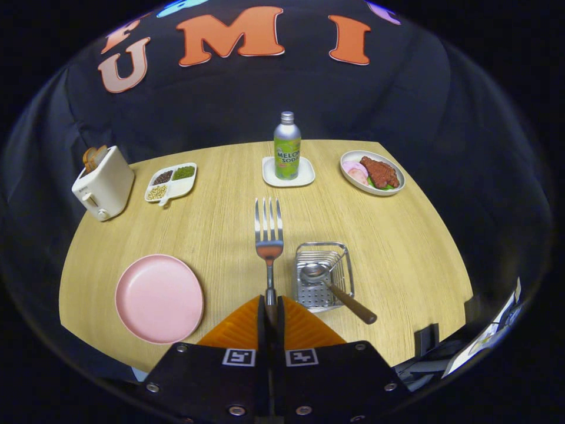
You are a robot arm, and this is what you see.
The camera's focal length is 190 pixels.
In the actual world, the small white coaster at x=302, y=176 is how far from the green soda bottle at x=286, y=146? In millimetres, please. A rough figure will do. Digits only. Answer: 119
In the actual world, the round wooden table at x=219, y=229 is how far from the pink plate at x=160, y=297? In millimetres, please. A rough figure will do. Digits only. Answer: 206
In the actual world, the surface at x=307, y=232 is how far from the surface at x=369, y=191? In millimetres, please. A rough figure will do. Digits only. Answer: 204
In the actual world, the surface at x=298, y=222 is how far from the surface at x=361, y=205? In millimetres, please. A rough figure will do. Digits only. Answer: 164
